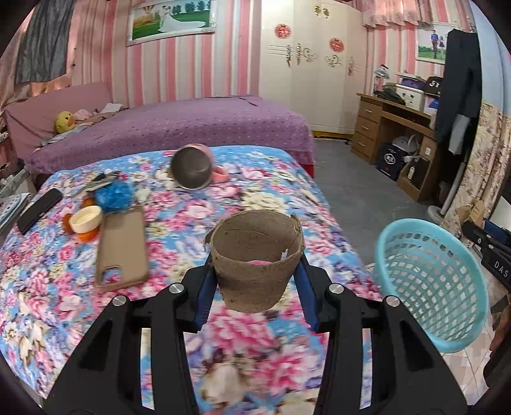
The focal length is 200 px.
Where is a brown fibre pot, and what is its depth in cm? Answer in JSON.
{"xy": [251, 235], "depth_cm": 11.5}
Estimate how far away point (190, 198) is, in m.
0.31
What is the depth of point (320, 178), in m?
1.50
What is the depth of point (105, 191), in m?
0.25
